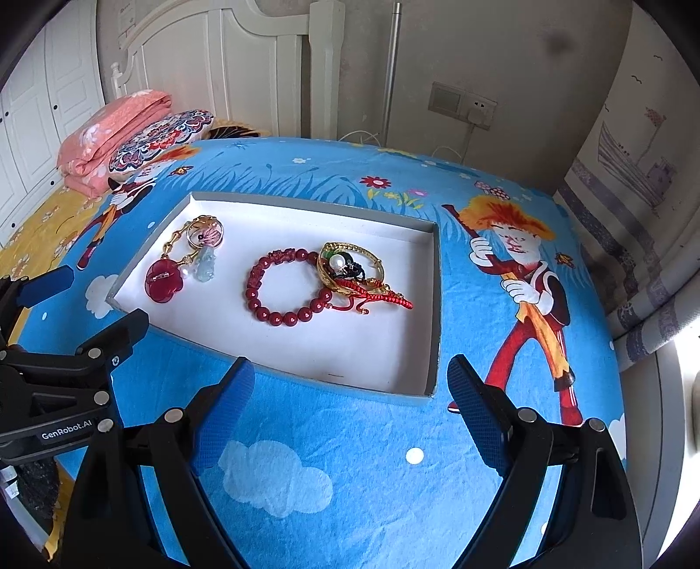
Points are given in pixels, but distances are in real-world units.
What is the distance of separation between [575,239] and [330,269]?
410mm

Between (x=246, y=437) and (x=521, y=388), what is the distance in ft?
0.72

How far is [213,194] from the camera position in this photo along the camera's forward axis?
0.27 metres

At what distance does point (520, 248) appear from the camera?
0.951ft

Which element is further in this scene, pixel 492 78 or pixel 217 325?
pixel 492 78

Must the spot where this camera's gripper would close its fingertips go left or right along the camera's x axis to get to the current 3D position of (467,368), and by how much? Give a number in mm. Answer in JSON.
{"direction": "right", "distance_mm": 44}

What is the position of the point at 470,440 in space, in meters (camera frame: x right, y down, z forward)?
(0.086, 0.110, 0.162)

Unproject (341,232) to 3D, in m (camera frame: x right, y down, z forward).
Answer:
(-0.011, -0.058, 0.270)

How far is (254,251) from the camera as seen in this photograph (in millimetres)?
251

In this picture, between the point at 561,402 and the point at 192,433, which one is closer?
the point at 192,433

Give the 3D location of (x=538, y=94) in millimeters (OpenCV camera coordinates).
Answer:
(460, -481, 409)

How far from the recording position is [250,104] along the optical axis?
0.71 m

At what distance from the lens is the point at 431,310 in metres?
0.21

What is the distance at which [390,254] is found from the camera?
25.8cm

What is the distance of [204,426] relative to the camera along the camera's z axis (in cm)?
6.5

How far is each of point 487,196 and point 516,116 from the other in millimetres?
393

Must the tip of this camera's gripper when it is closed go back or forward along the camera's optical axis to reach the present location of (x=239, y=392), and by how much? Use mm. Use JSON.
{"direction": "back", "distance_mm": 35}

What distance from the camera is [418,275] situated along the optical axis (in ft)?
0.80

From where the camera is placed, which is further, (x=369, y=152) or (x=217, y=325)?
(x=369, y=152)

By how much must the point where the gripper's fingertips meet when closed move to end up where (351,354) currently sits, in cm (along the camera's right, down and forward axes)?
(-0.2, 1.2, 6.9)

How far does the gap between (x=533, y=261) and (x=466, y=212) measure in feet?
0.36

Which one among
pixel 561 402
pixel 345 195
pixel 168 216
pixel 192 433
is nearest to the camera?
pixel 192 433

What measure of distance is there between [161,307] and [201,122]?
689 mm

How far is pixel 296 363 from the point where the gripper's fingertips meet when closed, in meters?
0.08

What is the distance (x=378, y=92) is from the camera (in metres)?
0.60

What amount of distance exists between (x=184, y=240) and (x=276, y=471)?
0.25 metres

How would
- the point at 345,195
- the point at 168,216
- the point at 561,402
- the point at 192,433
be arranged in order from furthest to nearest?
the point at 345,195 > the point at 168,216 > the point at 561,402 > the point at 192,433
